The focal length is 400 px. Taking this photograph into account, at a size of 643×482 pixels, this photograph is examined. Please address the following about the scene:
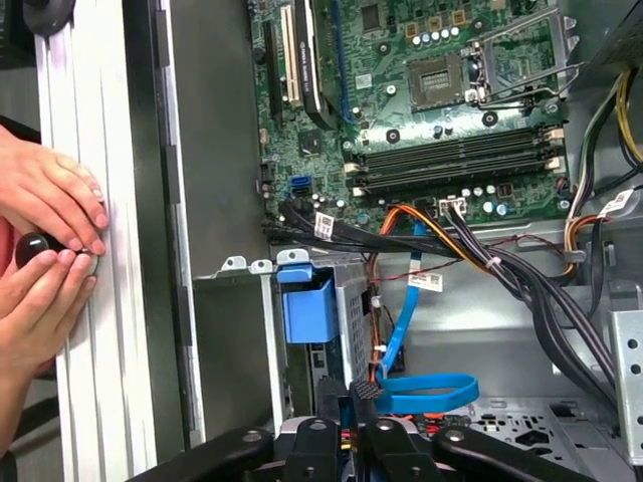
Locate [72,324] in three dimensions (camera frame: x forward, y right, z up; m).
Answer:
(0.443, -0.278, -0.088)

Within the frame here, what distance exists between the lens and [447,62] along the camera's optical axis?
12.51 inches

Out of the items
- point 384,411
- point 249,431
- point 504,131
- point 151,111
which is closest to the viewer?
point 249,431

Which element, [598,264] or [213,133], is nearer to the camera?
[598,264]

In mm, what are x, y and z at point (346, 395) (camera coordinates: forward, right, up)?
(151, 10, -56)

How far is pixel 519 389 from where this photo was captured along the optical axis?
1.043ft

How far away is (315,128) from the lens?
0.353m

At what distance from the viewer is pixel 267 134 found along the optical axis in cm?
36.4

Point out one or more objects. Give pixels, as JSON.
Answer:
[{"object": "blue data cable", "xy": [428, 392]}]

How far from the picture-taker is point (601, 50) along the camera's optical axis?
242mm

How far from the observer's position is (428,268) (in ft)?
0.920

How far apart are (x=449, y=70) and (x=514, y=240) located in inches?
5.69

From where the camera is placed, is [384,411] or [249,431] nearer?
[249,431]

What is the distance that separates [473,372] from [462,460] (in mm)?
248

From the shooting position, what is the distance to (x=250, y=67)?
369mm

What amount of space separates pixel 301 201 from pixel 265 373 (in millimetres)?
146

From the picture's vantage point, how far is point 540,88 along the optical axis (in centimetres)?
28.9
